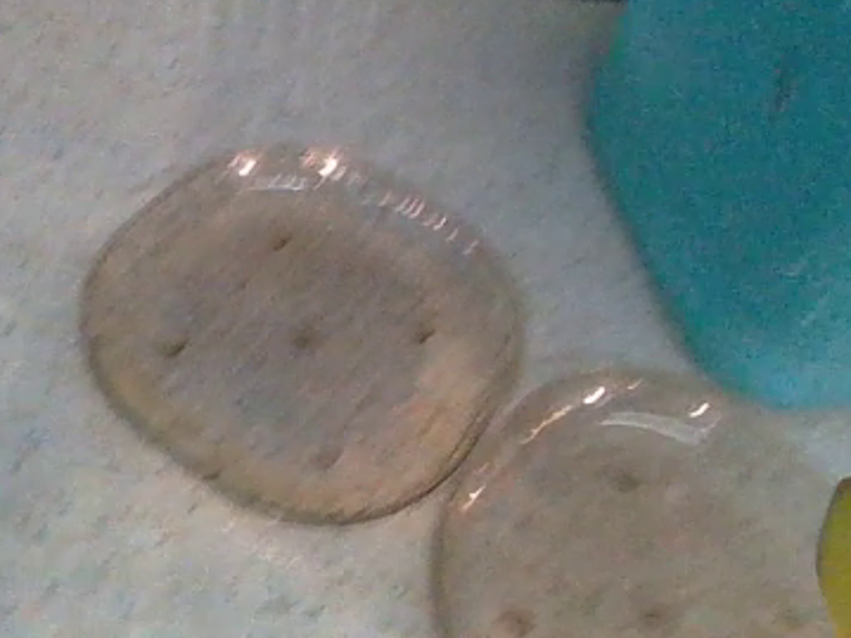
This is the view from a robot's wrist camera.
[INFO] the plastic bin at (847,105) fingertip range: 23 centimeters.
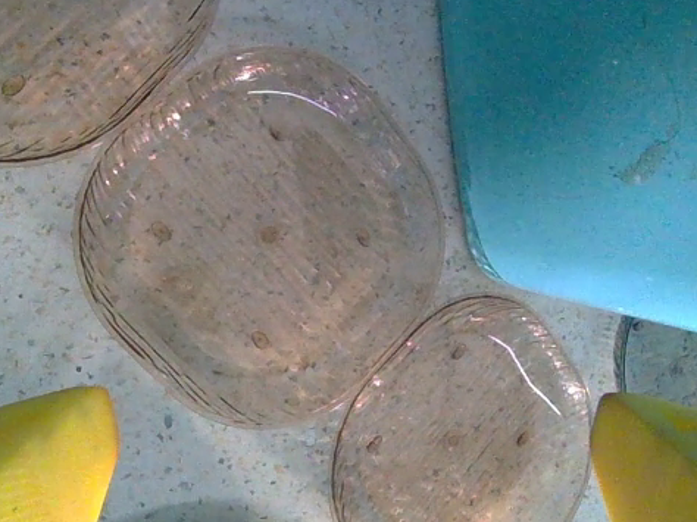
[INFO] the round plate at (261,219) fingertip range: 16 centimeters.
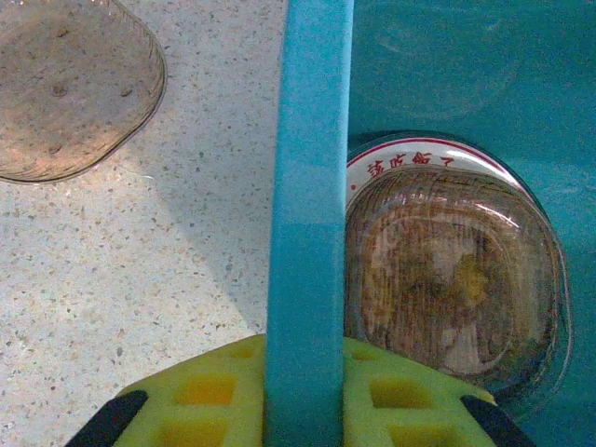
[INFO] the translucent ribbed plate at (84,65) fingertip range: 27 centimeters.
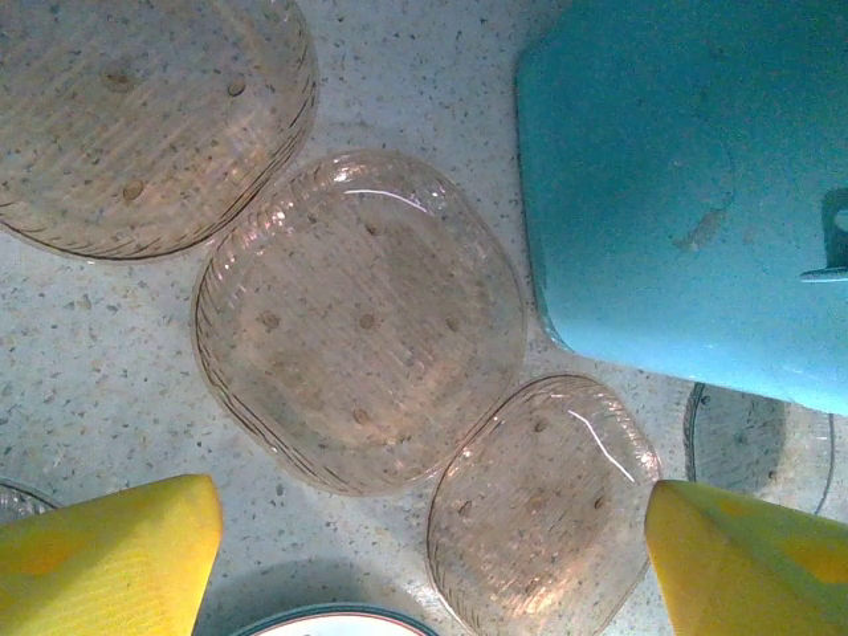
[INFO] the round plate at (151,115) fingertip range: 20 centimeters.
